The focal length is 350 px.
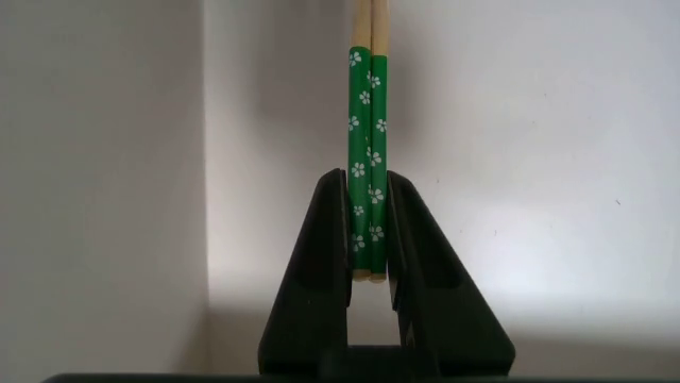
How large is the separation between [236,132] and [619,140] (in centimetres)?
21.8

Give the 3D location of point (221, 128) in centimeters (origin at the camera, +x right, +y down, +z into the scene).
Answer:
(-6.9, -3.7, 20.6)

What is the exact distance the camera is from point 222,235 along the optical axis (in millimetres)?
222

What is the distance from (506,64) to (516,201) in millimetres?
78

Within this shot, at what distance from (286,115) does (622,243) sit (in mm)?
211

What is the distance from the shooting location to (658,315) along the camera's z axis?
21.0 cm

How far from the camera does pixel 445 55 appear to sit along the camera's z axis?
7.43 inches

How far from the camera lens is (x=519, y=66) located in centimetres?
18.7

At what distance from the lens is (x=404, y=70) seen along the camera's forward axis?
19.2 centimetres

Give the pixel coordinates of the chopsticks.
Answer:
(370, 160)

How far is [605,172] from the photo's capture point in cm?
19.5

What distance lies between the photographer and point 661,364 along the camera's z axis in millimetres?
216

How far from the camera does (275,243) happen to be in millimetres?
222

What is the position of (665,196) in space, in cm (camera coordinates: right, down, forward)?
(18.6, 0.3, 19.4)

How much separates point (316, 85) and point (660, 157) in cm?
19.5
